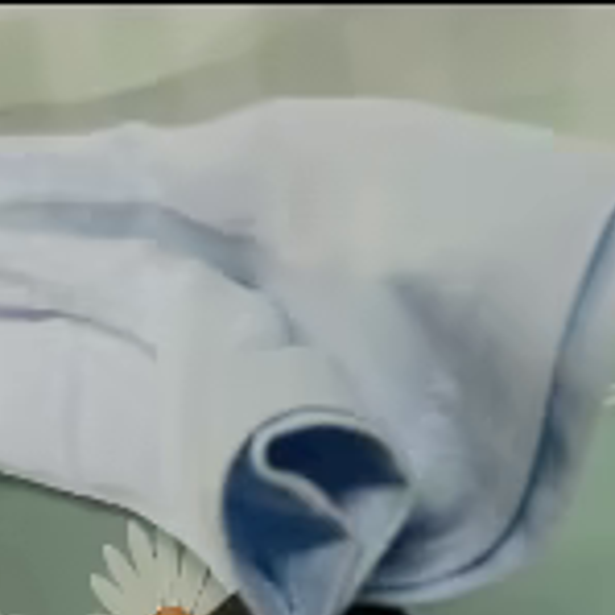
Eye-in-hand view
Depth check: is the surface at (579, 84) in front of the surface at (336, 43) from the camera's point of view?
Answer:
yes
What's the camera's distance to the surface at (2, 88), in cm? Leave out the unit.
Answer:
44.4
What's the camera depth reading for the surface at (493, 51), in cm? Leave out the unit.
Answer:
31.2
How far into the scene is the surface at (542, 39), counting from the camera, in cm? Leave out the unit.
Answer:
30.3
How distant is the surface at (451, 96) from the surface at (579, 84), in cm? Leave out the unit.
Answer:
4.4
Measure how far the surface at (336, 43) and the surface at (493, 51) are from each other. Measure in cm. Leave out the unit.
Answer:
6.0
